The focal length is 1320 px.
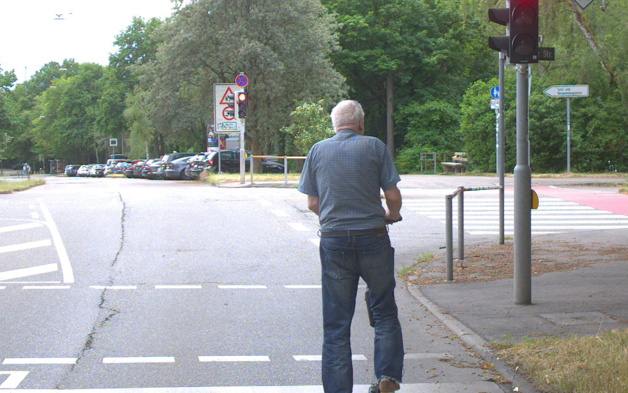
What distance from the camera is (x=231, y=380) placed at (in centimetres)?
881

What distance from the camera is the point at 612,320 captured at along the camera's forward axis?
11235mm

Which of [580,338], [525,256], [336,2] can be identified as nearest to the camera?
[580,338]

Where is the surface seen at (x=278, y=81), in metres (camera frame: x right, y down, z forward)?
(-1.36, -4.44, 50.92)

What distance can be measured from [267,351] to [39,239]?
434 inches

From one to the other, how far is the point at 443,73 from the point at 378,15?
4.16 m

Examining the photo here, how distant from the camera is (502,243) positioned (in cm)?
2026

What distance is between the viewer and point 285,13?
50865mm

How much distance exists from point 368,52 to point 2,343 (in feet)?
168

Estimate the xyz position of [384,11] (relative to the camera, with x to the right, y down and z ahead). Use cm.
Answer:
(322, -840, 6012)

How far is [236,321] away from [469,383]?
3434 millimetres

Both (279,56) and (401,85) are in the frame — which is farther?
(401,85)

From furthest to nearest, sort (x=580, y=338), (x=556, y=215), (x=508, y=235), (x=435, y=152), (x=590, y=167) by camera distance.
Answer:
(x=435, y=152), (x=590, y=167), (x=556, y=215), (x=508, y=235), (x=580, y=338)

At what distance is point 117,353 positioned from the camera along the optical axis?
10.0 metres

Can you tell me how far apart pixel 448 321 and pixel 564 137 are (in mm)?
33082

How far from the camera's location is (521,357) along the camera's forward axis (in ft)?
30.4

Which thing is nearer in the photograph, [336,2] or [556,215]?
[556,215]

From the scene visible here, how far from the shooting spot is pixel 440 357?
10.0 metres

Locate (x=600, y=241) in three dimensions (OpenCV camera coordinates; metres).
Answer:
(4.48, 0.69, 20.64)

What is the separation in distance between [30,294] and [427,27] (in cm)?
4923

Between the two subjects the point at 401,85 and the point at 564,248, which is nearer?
the point at 564,248

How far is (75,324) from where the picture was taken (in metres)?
11.6

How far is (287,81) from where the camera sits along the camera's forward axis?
2006 inches
